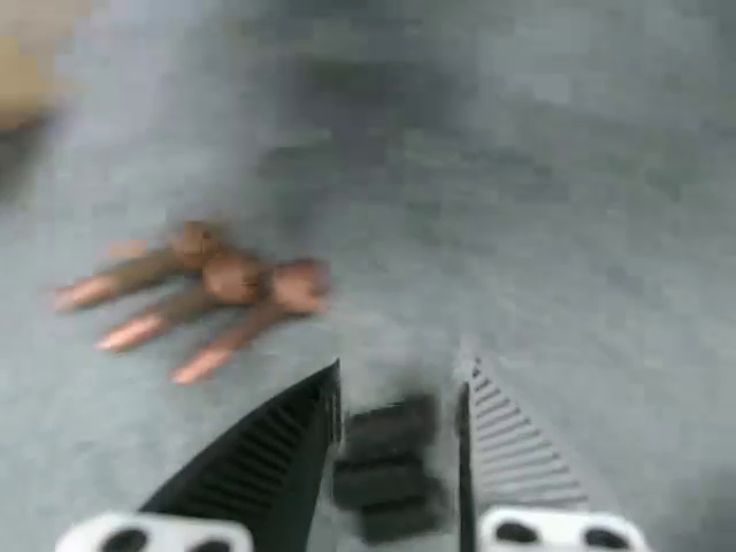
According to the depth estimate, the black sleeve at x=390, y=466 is 193 mm from the camera.
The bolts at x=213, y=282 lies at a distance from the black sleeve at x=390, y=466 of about 95 mm.
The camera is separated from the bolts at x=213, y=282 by 194 mm.
